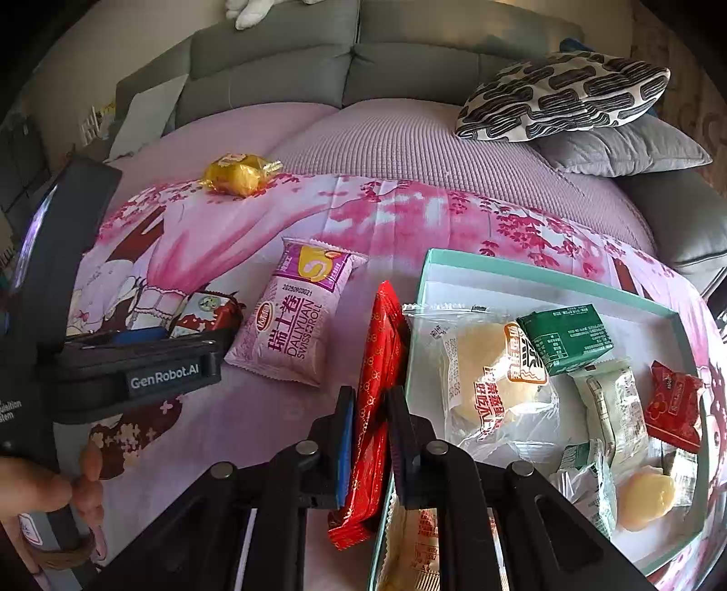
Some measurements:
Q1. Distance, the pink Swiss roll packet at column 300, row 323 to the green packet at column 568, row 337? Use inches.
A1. ~6.7 inches

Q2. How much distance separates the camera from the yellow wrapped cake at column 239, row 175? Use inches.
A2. ~10.6 inches

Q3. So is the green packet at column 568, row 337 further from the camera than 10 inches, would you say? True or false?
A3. False

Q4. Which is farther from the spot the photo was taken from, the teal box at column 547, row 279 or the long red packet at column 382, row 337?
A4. The teal box

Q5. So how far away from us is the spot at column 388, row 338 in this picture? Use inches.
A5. ~5.1 inches

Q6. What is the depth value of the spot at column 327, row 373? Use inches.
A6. ~6.6 inches

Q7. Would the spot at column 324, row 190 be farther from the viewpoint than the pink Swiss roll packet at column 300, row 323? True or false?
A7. True

